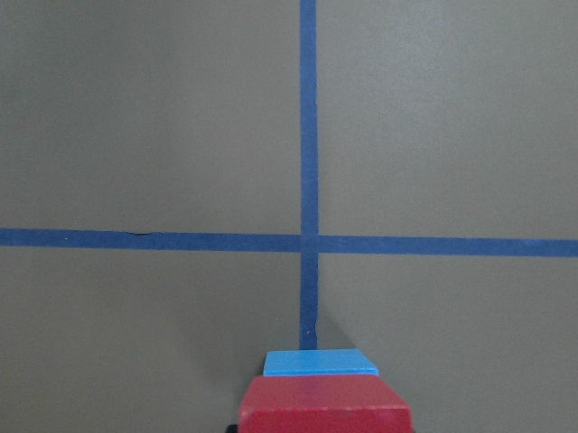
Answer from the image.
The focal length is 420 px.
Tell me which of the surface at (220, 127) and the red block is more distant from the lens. The surface at (220, 127)
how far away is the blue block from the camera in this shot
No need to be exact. 197 mm
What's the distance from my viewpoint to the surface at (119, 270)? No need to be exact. 234 mm
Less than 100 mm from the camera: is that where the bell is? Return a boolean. Not found
